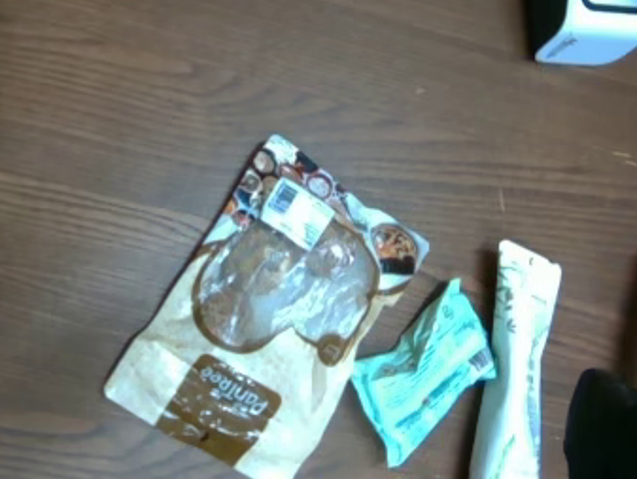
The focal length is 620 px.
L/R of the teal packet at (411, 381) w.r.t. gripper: Right
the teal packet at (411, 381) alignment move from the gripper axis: 5.2 in to the right; 10.3 in down
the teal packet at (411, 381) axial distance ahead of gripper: 10.9 in
